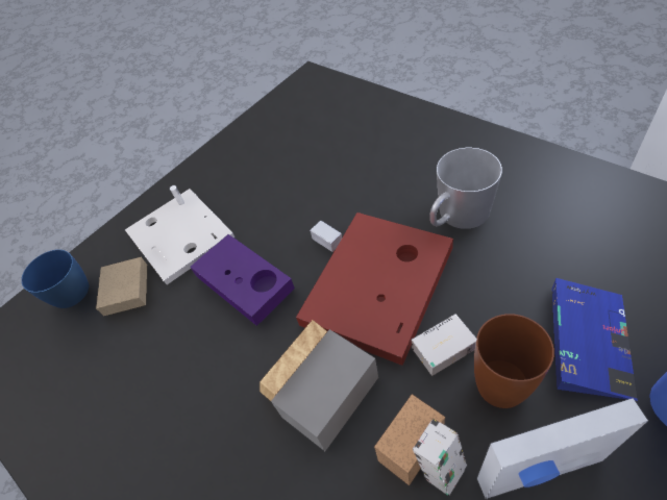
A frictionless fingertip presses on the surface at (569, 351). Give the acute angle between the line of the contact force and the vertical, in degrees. 16°
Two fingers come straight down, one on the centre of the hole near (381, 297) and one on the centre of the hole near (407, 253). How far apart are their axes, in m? 0.090 m
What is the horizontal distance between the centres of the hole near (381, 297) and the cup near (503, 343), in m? 0.198 m
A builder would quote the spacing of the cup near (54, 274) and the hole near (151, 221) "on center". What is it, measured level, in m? 0.181 m
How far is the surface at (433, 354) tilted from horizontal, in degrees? 0°
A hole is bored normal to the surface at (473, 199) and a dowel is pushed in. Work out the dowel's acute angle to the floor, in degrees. 3°
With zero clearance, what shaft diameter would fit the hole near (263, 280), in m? 0.042 m
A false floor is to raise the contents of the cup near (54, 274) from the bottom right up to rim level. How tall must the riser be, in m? 0.062 m
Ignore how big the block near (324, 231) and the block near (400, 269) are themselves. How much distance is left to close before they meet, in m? 0.006 m
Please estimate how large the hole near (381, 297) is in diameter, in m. 0.014 m
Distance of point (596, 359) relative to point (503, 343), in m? 0.123 m
